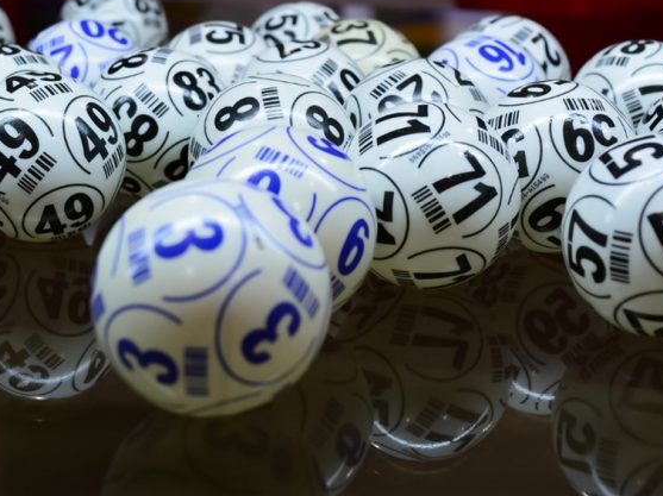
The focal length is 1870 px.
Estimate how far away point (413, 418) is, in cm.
34.2
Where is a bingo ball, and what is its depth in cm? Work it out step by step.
Location: (208, 296)
Endpoints: (101, 345), (319, 248)
Size in pixels = √((319 - 101)² + (345 - 248)²) = 239 px
Actual size ≈ 4.0 cm
Distance from the camera = focal length × actual size / size in pixels = 1870 × 4.0 / 239 = 31.3 cm
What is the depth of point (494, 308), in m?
0.38
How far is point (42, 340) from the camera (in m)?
0.37
